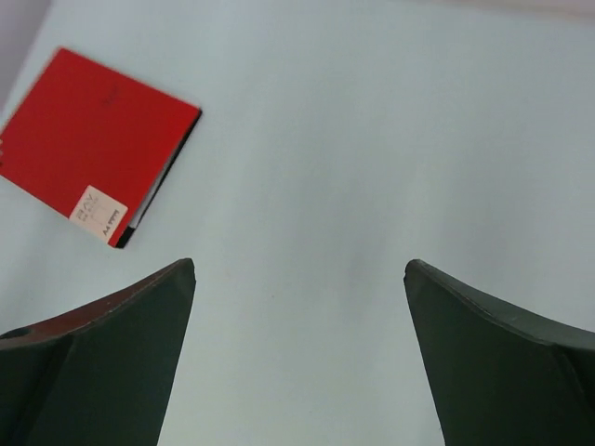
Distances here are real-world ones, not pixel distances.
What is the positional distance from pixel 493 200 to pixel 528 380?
1.342 ft

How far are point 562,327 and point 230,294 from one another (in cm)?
43.2

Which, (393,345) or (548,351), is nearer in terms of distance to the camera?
(548,351)

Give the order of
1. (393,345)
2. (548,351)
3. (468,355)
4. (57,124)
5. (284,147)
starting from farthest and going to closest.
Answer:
(57,124) → (284,147) → (393,345) → (468,355) → (548,351)

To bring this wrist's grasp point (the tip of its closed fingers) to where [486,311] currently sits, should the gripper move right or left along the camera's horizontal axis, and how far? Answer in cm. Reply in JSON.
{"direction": "right", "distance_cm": 4.7}

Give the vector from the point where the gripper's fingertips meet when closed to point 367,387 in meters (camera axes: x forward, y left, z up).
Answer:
(0.274, -0.078, -0.173)

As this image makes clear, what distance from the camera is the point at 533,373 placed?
67 millimetres

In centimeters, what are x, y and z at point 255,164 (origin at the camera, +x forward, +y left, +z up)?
(50.7, 6.5, 8.5)

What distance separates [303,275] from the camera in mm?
463

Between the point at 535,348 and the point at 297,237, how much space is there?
0.411m

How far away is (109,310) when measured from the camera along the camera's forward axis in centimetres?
9.1

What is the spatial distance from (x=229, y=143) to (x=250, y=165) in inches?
1.96

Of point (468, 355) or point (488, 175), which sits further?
point (488, 175)

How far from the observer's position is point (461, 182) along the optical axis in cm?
44.0

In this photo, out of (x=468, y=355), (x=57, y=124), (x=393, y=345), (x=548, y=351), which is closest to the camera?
(x=548, y=351)

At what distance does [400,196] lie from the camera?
1.490 ft

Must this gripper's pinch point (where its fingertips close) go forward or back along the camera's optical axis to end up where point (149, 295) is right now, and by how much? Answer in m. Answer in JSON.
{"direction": "back", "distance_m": 0.043}

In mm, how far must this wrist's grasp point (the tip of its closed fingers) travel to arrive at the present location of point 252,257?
340

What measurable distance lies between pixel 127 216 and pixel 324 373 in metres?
0.353

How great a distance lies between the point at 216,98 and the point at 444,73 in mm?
322

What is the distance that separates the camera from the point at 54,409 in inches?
2.66

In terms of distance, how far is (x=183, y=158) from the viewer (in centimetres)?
53.5

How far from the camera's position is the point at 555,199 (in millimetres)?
415

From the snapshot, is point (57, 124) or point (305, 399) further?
point (57, 124)

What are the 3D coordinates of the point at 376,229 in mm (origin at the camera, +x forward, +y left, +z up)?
(454, -94, -4)

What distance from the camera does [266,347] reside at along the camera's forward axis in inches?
17.97

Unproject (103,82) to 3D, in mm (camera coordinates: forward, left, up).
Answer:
(587, 323, 234)
